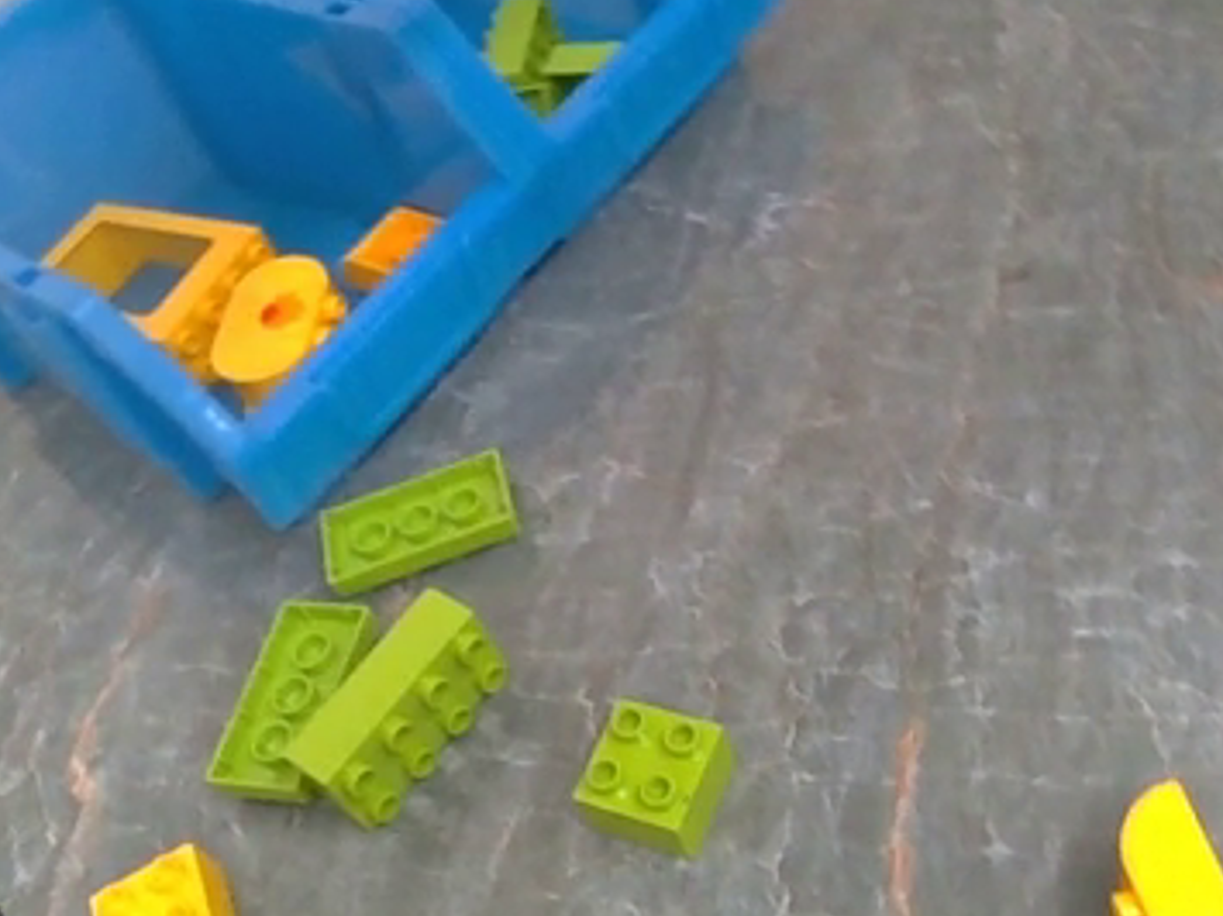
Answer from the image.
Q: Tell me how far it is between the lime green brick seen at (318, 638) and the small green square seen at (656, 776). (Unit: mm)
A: roughly 133 mm
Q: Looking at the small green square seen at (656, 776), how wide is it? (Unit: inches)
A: roughly 1.4 in
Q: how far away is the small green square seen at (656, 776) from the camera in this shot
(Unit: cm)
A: roughly 35.2 cm
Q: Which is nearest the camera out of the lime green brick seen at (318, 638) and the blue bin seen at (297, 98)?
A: the lime green brick
